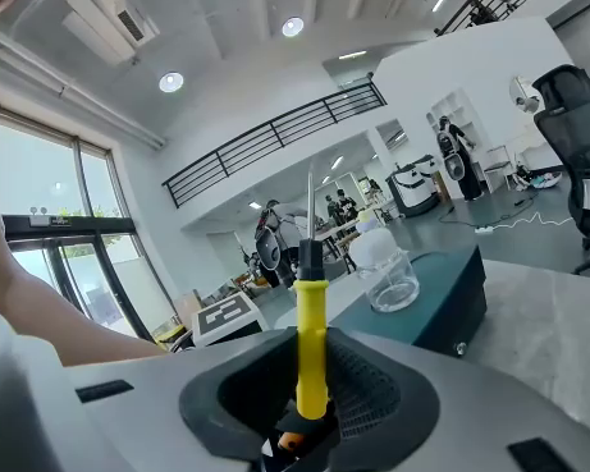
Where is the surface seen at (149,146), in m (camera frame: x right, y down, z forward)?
(-3.575, -2.150, 3.900)

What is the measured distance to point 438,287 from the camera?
21.2cm

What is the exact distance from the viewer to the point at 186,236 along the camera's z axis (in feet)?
13.786

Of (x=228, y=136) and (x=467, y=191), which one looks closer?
(x=467, y=191)

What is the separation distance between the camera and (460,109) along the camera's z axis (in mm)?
2249

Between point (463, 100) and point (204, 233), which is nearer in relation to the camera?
point (463, 100)

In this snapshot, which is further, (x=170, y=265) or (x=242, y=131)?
(x=242, y=131)

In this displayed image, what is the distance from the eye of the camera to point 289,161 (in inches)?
157.31

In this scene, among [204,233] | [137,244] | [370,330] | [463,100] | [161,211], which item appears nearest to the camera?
[370,330]

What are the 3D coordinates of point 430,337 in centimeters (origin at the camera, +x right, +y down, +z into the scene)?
(14.8, 11.3, 17.0)

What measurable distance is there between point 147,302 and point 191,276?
1.068 meters

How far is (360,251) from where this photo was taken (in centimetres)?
24.8

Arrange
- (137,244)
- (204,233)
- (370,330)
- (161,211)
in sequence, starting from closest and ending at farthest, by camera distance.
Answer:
(370,330)
(137,244)
(161,211)
(204,233)

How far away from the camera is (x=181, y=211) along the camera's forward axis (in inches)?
165.11

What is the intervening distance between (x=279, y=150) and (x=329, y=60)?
2.871 metres

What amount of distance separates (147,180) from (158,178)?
1.318 feet

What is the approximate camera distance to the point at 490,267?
12.26 inches

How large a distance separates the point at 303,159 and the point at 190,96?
3.290m

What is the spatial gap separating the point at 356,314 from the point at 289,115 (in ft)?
15.279

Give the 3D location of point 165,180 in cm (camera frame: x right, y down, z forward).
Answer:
(-310.0, -129.9, 412.2)

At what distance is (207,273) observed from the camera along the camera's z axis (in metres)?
4.338

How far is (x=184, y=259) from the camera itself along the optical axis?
3.839 m

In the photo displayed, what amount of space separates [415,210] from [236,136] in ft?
13.548
